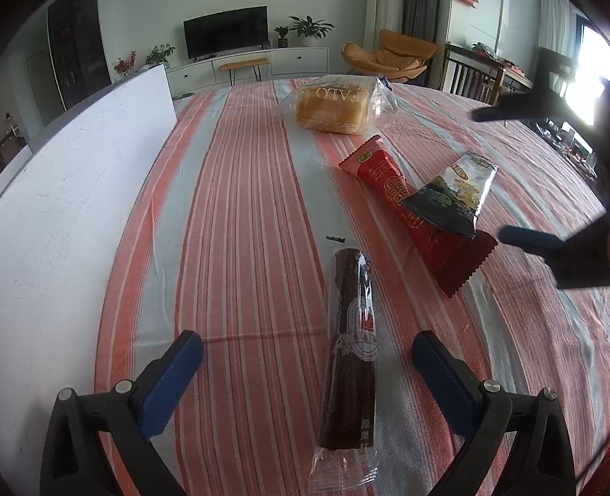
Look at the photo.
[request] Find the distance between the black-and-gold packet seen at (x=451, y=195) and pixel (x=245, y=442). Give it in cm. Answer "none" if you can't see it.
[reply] 16.6
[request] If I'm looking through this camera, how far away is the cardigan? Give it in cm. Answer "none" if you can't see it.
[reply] none
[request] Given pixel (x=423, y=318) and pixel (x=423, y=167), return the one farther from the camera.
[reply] pixel (x=423, y=167)
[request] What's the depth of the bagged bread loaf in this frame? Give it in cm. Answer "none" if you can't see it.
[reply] 21.7
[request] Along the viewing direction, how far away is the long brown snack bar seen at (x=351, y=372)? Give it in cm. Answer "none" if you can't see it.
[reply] 9.0
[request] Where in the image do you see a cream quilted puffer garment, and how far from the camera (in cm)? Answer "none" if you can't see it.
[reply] none
